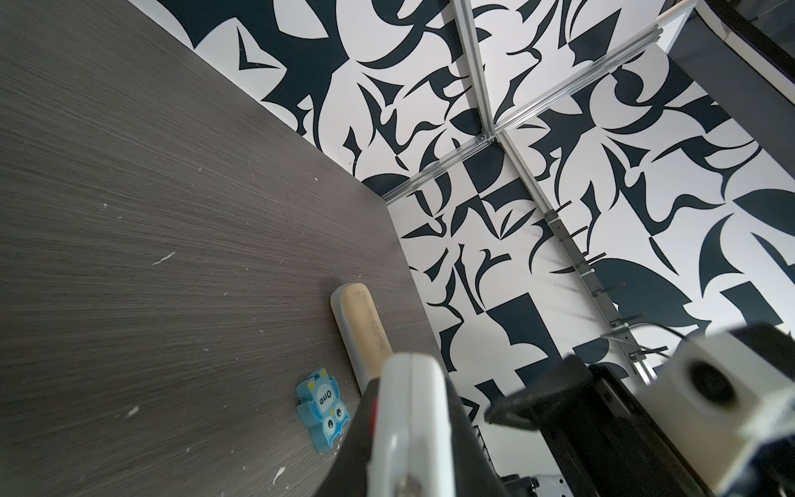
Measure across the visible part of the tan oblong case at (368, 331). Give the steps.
Physical size ≈ 6.7 cm
Edges: (343, 341), (383, 327)
Size in pixels = √((383 − 343)² + (341 − 327)²) = 42 px
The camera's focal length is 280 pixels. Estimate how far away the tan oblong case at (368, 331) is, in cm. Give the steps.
Distance from the camera = focal length × physical size ÷ size in pixels = 280 × 6.7 ÷ 42 = 44.7 cm
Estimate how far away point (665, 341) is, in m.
0.662
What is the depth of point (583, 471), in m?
0.186
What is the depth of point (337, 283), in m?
0.484
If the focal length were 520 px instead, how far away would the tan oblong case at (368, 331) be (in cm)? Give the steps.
Distance from the camera = focal length × physical size ÷ size in pixels = 520 × 6.7 ÷ 42 = 83.0 cm
